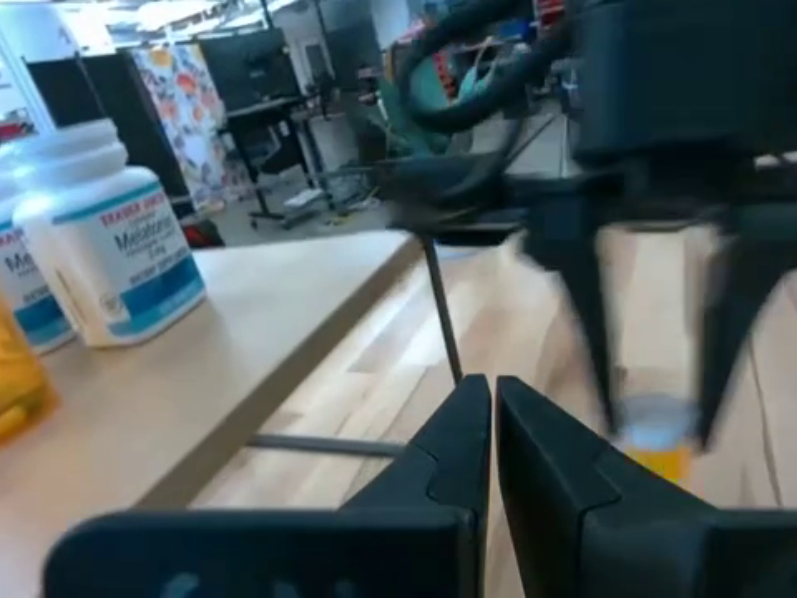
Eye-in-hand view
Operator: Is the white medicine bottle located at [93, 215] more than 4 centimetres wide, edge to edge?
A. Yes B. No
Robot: A
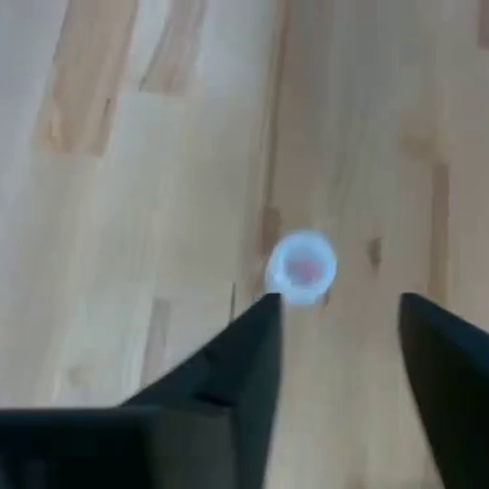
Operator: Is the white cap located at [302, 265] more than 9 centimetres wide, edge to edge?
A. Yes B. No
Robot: B
